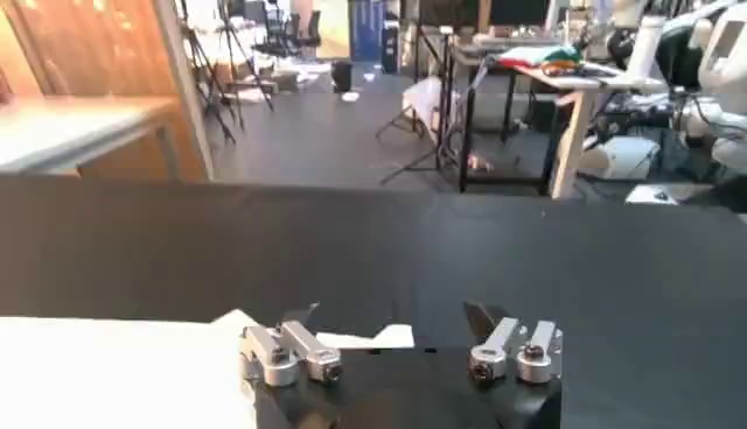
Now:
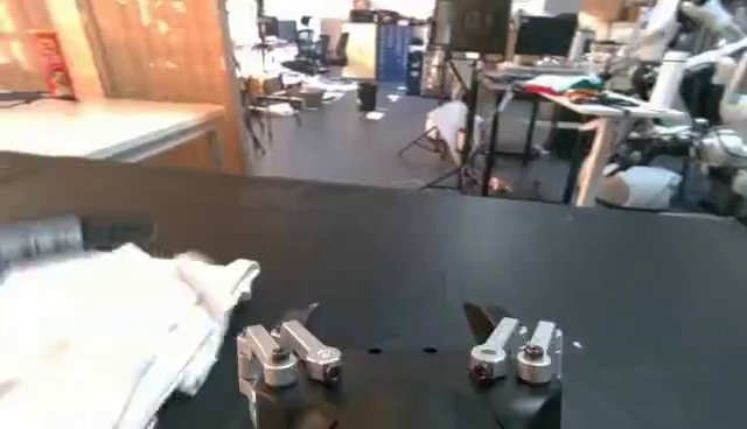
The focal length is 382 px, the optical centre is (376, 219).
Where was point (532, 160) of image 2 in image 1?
[511, 134]
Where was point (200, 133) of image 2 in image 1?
[147, 131]
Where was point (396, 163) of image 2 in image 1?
[373, 146]
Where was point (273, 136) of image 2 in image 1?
[245, 124]
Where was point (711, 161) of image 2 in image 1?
[690, 131]
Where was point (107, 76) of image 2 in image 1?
[42, 72]
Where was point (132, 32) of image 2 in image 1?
[64, 20]
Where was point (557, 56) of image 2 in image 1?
[533, 26]
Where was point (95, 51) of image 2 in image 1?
[23, 44]
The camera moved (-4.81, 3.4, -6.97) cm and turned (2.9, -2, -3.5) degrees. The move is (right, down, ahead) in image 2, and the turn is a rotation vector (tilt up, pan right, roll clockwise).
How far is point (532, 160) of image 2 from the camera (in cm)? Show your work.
In image 1: (511, 134)
Lens distortion: small
With the camera's turn undone = (511, 134) rotated by (-2.9, 2, 3.5) degrees = (529, 162)
Parallax in x = 529 − 532 = -3 px, too small to triangulate
Depth by eye ≈ 359.0 cm
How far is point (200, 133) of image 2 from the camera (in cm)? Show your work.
In image 1: (147, 131)
Lens distortion: small
With the camera's turn undone = (147, 131) rotated by (-2.9, 2, 3.5) degrees = (172, 140)
Parallax in x = 172 − 200 = -28 px
Pixels from centre = 172 − 376 = -204 px
Depth = (focal length × move right − pixels from centre × move ahead) / parallax = (382 × (-4.81) − (-204) × (-6.97)) / (-28) = (-1837.42 − 1421.88) / (-28) = -3259.3 / (-28) = 116.4 cm
